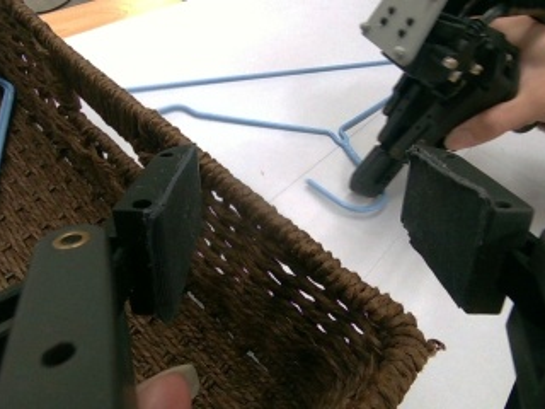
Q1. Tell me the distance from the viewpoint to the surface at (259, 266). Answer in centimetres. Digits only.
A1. 15.6

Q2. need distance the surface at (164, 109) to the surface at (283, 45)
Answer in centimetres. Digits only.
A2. 18.2

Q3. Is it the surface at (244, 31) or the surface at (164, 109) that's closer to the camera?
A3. surface at (164, 109)

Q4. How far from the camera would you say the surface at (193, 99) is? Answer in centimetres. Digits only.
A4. 35.7

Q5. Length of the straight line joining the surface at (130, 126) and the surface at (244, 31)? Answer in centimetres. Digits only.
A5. 31.9

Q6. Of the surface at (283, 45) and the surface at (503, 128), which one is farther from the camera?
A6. surface at (283, 45)

